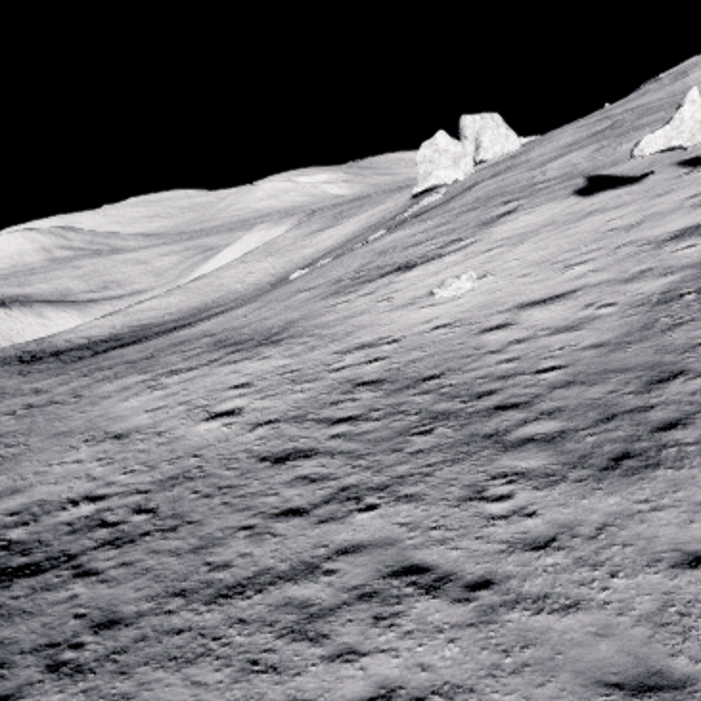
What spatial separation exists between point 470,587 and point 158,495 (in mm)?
9949

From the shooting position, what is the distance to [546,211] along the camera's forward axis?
33.4m

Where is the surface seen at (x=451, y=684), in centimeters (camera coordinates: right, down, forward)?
(129, 427, 732)

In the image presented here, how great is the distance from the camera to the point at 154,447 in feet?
66.6

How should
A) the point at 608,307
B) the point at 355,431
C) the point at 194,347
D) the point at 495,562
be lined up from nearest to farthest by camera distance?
1. the point at 495,562
2. the point at 355,431
3. the point at 608,307
4. the point at 194,347

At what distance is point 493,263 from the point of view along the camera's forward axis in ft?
93.2

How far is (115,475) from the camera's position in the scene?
18559mm

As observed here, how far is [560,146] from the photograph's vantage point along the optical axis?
2458 inches

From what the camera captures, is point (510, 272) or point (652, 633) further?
point (510, 272)

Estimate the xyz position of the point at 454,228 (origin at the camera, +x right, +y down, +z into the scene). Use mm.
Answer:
(6330, -7084, 38442)

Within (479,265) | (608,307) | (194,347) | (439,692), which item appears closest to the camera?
(439,692)

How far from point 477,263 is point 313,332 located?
8.33 meters

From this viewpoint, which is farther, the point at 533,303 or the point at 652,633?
the point at 533,303

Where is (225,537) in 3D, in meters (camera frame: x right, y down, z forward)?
(-2.70, 4.06, 12.77)

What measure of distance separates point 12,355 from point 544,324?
6510 centimetres

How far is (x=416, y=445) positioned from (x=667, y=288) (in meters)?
9.73

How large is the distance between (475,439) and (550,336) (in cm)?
602

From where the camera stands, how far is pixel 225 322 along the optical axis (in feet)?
133

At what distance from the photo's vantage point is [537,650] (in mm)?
7504

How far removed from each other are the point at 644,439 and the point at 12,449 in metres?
24.2

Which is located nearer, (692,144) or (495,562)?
(495,562)

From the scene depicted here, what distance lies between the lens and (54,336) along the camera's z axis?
3045 inches

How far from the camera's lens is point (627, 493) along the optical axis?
10.2 metres
